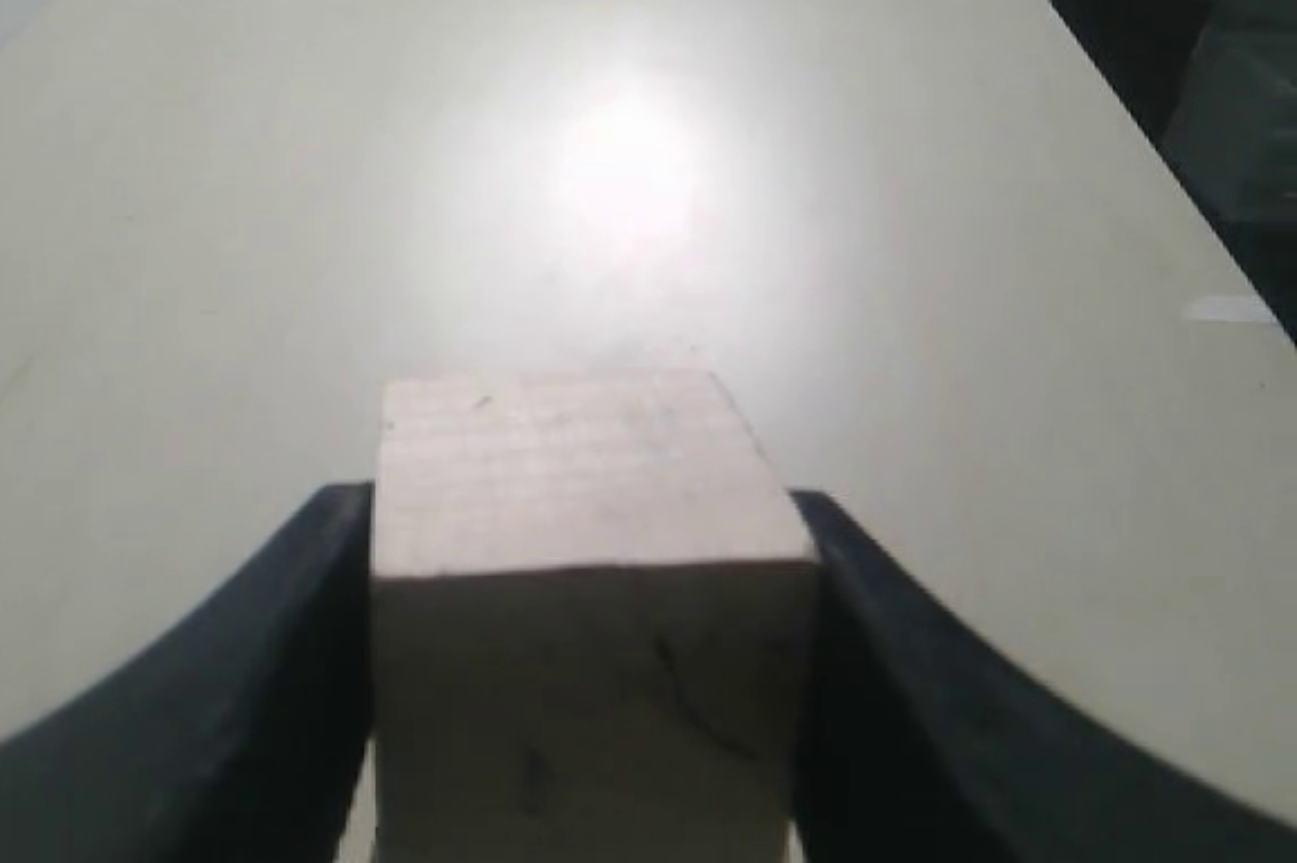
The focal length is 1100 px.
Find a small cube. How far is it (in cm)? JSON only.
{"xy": [592, 571], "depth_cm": 9.6}
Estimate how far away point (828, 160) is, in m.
0.619
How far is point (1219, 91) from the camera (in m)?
1.893
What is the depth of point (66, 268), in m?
0.519
